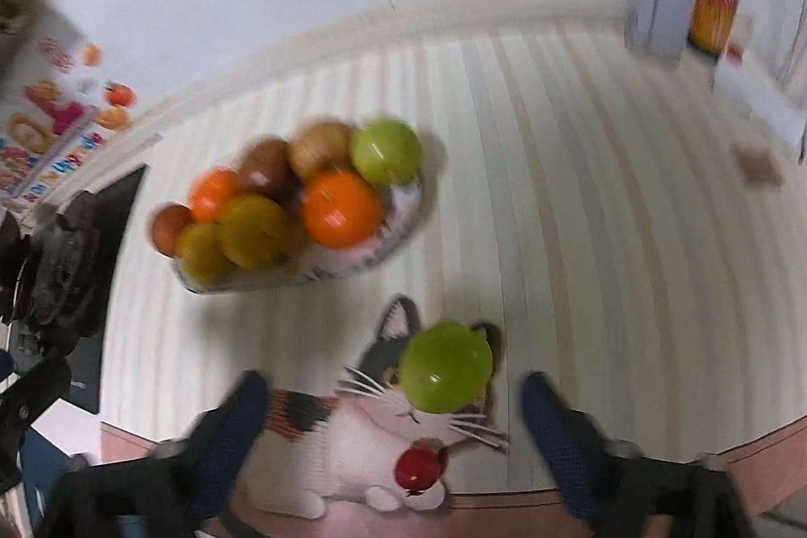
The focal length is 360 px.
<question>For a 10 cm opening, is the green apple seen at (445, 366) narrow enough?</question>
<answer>Yes</answer>
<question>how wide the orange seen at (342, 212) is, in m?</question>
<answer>0.060 m</answer>
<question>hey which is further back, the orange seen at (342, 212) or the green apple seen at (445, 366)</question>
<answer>The orange</answer>
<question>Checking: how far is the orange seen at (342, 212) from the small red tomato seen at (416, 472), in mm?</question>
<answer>189 mm</answer>
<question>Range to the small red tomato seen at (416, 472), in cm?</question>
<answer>21.2 cm</answer>
